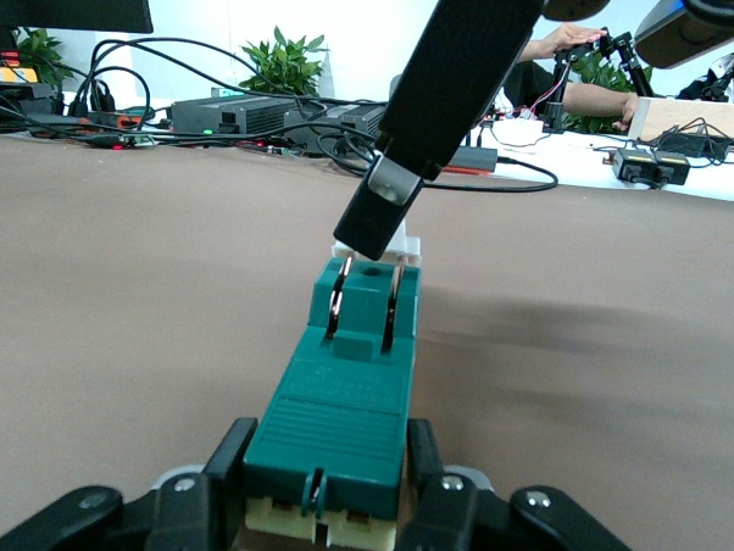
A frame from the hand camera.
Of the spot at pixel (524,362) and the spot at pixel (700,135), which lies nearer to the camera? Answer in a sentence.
I'd say the spot at pixel (524,362).
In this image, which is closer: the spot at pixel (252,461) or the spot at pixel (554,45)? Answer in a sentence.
Pretty sure it's the spot at pixel (252,461).
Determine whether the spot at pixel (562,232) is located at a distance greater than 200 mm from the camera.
Yes.
